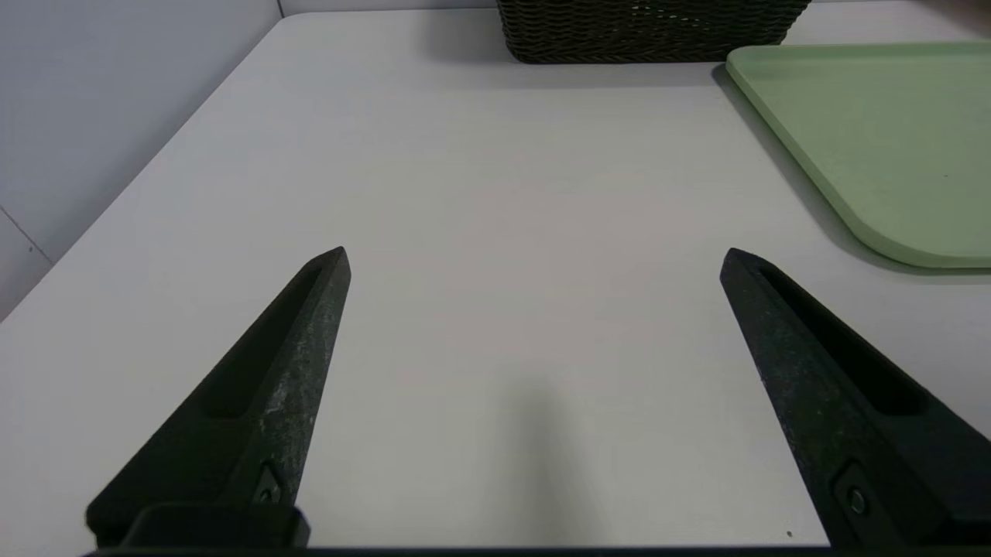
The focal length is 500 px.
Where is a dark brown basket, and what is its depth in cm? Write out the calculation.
Position in the image: (593, 32)
Opposite edges: (503, 31), (786, 31)
Apparent size = 786 - 503 = 283 px
True size ~ 23.6 cm
Depth = focal length * true size / apparent size = 500 * 23.6 / 283 = 41.7 cm
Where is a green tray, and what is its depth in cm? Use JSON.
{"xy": [876, 109], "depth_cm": 34.8}
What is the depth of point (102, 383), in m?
0.22
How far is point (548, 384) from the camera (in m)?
0.21
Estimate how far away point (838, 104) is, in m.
0.36
